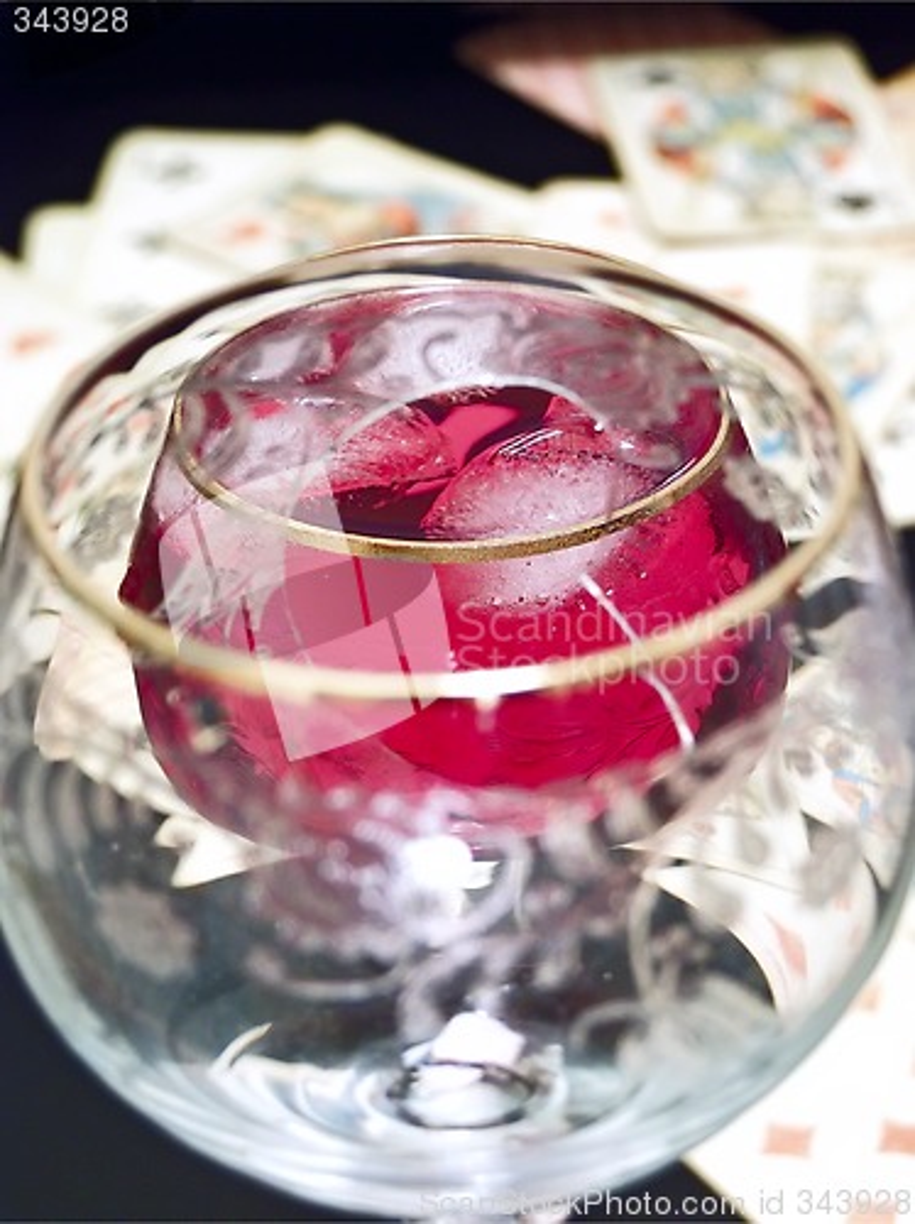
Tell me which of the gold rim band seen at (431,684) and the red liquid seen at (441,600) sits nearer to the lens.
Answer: The gold rim band is the nearer one.
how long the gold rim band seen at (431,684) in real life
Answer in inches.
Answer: About 2.8 inches.
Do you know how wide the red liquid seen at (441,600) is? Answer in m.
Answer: That'd be about 0.064 meters.
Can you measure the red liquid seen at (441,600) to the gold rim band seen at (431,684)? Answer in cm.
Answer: Straight line: 3.9 centimeters.
